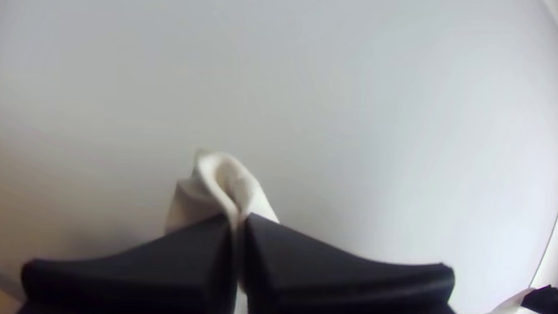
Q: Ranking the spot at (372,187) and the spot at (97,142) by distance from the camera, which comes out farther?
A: The spot at (372,187)
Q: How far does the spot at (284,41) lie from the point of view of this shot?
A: Roughly 44.4 cm
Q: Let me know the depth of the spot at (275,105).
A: Roughly 45.2 cm
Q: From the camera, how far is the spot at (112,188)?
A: Roughly 40.5 cm
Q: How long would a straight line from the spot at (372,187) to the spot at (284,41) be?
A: Roughly 28.5 cm
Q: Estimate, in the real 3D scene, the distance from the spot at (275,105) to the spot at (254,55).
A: Roughly 8.2 cm
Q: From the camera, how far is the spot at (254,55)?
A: Roughly 43.5 cm
